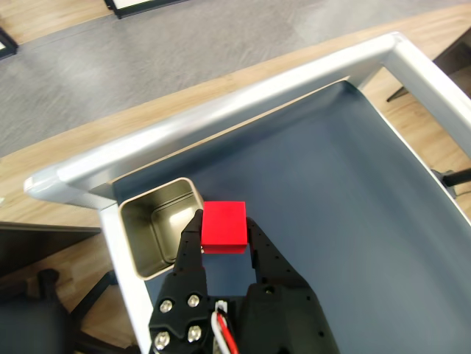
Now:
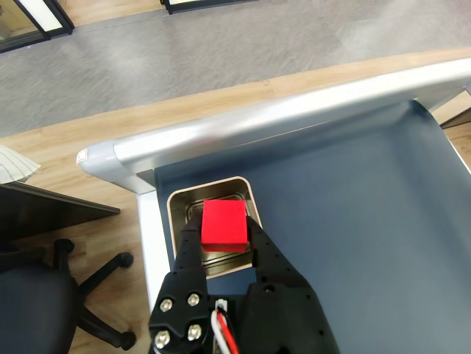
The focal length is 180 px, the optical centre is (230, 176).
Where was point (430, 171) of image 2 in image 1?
[367, 144]
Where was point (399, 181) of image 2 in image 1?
[340, 158]
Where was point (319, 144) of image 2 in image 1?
[267, 135]
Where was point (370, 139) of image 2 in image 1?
[312, 123]
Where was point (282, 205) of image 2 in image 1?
[240, 197]
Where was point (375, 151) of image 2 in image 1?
[317, 134]
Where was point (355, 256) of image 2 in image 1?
[307, 231]
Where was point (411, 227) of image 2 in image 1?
[353, 197]
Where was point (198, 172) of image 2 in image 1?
[156, 181]
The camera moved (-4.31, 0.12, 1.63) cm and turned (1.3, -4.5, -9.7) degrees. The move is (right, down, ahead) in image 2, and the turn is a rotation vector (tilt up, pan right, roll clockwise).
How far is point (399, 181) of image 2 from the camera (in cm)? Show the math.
In image 1: (340, 158)
Lens distortion: small
Corrected for the turn = (340, 158) rotated by (-1.3, 4.5, 9.7) degrees = (362, 182)
Shift in x = 362 - 399 = -37 px
Pixels from centre = 362 - 230 = 132 px
Depth = (focal length · move right - pixels from centre · move ahead) / shift = (180 · (-4.31) - 132 · 1.63) / (-37) = (-775.8 - 215.16) / (-37) = -990.96 / (-37) = 26.8 cm
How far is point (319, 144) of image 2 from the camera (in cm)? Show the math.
In image 1: (267, 135)
Lens distortion: small
Corrected for the turn = (267, 135) rotated by (-1.3, 4.5, 9.7) degrees = (288, 147)
Shift in x = 288 - 319 = -31 px
Pixels from centre = 288 - 230 = 58 px
Depth = (focal length · move right - pixels from centre · move ahead) / shift = (180 · (-4.31) - 58 · 1.63) / (-31) = (-775.8 - 94.54) / (-31) = -870.34 / (-31) = 28.1 cm
